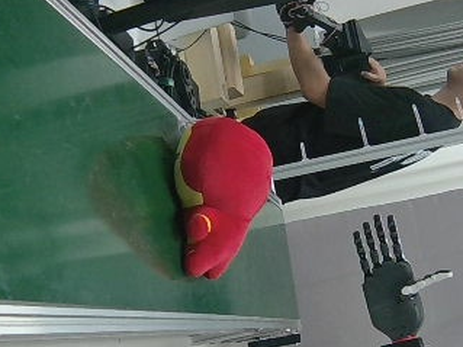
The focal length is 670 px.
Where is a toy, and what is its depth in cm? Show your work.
Pixel: (222, 157)
Endpoints: (223, 118), (223, 273)
Size in pixels = 273 − 118 = 155 px
True size ≈ 19.1 cm
Distance from the camera = focal length × true size ÷ size in pixels = 670 × 19.1 ÷ 155 = 82.6 cm
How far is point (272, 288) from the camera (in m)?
1.26
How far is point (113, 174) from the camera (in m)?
0.61
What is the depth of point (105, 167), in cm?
59.1
